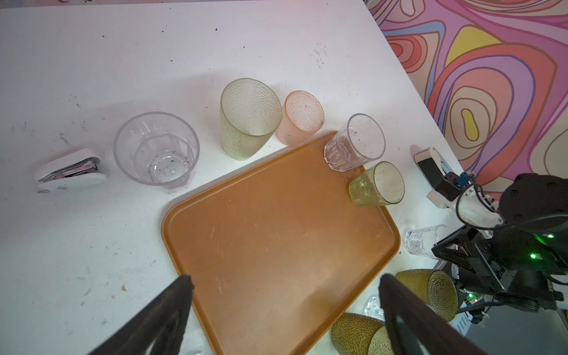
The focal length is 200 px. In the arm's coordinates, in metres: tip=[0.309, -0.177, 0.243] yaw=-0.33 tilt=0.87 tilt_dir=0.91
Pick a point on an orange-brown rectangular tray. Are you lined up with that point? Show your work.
Orange-brown rectangular tray: at (281, 250)
Going straight down, the gripper lands at: (228, 264)
Offset right in the picture ~ 0.083 m
Offset up in the picture ~ 0.018 m
Picture right, in the arm's axes = (cos(yaw), sin(yaw)) = (cos(-0.33), sin(-0.33)) = (0.946, -0.324)
Picture up, in the arm's axes = (-sin(yaw), cos(yaw)) = (0.324, 0.946)
Move = offset right * picture right + offset up * picture up = 0.083 * (0.946, -0.324) + 0.018 * (0.324, 0.946) = (0.084, -0.010) m
New position = tip + move = (0.309, -0.177) + (0.084, -0.010) = (0.393, -0.187) m
Length of the move = sqrt(0.084**2 + (-0.010)**2) = 0.085 m
Lined up (within 0.02 m)? 0.085 >= 0.02, so no
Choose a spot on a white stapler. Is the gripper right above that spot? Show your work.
White stapler: at (72, 172)
Going straight down, the gripper lands at: (228, 264)
Offset right in the picture ~ -0.197 m
Offset up in the picture ~ 0.103 m
Picture right, in the arm's axes = (cos(yaw), sin(yaw)) = (cos(-0.33), sin(-0.33)) = (0.946, -0.324)
Picture up, in the arm's axes = (-sin(yaw), cos(yaw)) = (0.324, 0.946)
Move = offset right * picture right + offset up * picture up = -0.197 * (0.946, -0.324) + 0.103 * (0.324, 0.946) = (-0.153, 0.161) m
New position = tip + move = (0.309, -0.177) + (-0.153, 0.161) = (0.156, -0.016) m
Length of the move = sqrt((-0.153)**2 + 0.161**2) = 0.222 m
Lined up (within 0.02 m)? 0.222 >= 0.02, so no
